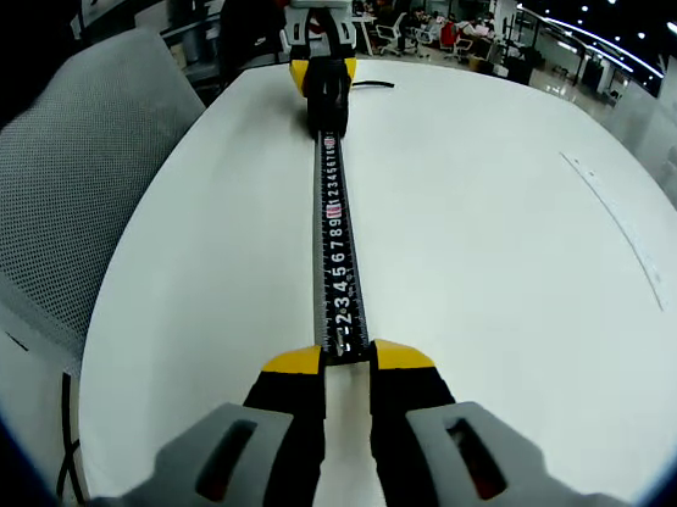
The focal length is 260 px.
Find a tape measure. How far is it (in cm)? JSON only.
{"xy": [339, 315], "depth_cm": 12.9}
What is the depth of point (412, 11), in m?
3.397
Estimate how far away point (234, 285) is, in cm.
15.5
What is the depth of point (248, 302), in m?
0.148
